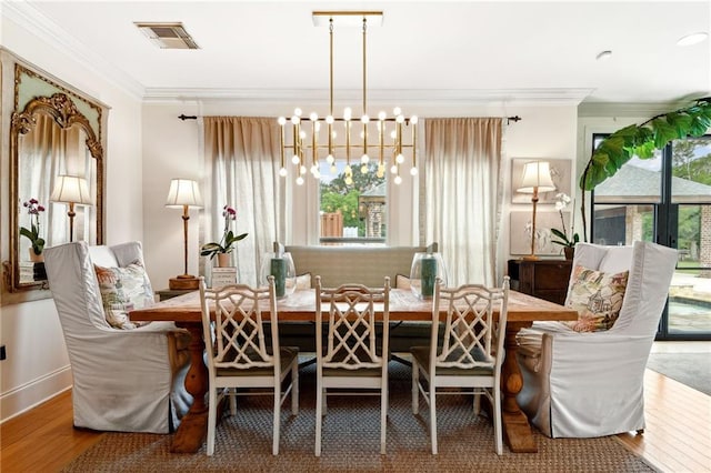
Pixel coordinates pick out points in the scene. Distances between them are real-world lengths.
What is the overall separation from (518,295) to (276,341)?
1640mm

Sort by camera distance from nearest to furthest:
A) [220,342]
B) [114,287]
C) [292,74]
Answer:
[220,342], [114,287], [292,74]

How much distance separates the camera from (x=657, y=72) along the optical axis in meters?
3.79

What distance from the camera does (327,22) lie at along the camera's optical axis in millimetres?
2891

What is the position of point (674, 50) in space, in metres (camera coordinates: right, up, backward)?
(2.60, 1.52, -3.33)

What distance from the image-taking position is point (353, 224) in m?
4.56

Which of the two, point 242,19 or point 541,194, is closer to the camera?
point 242,19

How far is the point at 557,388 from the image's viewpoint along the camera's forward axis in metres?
2.35

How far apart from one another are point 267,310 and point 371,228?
2.52 metres

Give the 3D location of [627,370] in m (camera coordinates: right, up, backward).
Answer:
(1.60, -0.79, -2.40)

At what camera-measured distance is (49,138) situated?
3.00 metres

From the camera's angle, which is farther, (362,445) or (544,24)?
(544,24)

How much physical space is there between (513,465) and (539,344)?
72 cm

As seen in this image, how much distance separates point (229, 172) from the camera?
4289mm

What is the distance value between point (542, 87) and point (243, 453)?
4.16m

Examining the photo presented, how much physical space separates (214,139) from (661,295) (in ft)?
13.2

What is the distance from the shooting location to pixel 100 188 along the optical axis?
3617mm

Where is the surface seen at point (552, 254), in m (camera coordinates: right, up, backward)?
(2.12, -0.20, -4.38)

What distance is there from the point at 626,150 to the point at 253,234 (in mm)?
3868

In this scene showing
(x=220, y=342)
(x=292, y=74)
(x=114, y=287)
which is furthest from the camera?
(x=292, y=74)

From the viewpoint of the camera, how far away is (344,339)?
2.14m

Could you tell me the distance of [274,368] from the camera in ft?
7.18
